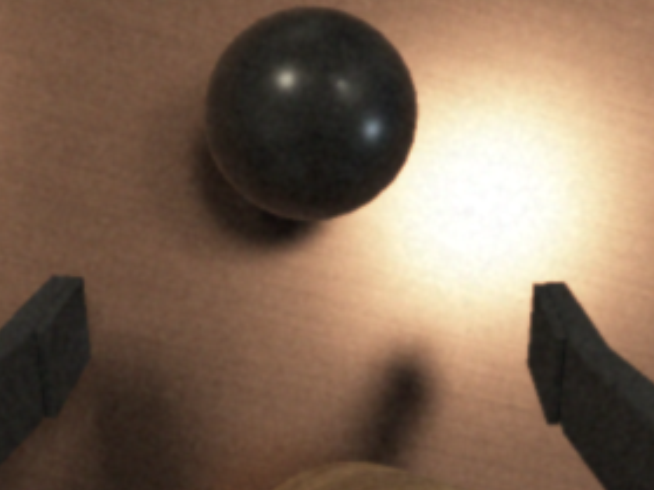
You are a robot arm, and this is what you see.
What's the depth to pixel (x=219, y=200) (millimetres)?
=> 197
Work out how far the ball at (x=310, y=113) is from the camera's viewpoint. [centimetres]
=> 16.1
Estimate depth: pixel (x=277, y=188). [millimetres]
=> 169
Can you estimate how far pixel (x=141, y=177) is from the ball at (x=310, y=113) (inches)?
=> 2.0
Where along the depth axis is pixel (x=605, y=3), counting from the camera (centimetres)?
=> 22.5
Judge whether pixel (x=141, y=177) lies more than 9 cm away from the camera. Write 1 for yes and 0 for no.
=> 1
